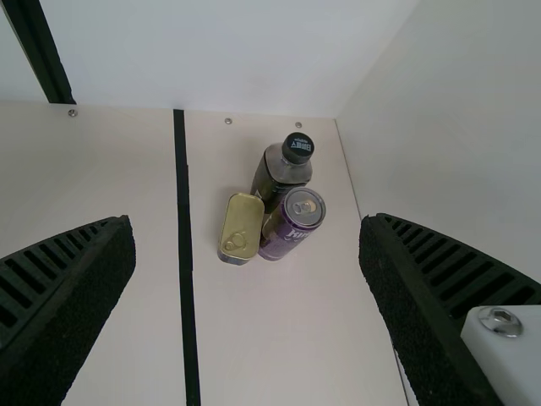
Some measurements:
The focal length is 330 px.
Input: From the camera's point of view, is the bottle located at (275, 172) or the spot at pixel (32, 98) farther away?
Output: The spot at pixel (32, 98).
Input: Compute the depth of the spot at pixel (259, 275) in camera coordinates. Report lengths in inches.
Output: The spot at pixel (259, 275) sits about 20.1 in away.
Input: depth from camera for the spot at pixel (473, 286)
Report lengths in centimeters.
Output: Roughly 7.2 cm from the viewpoint.
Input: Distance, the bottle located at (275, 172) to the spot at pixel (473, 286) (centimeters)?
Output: The distance is about 38.5 cm.
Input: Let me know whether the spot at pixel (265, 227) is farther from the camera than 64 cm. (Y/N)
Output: N.
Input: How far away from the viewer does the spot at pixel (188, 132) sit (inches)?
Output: That's 22.9 in.
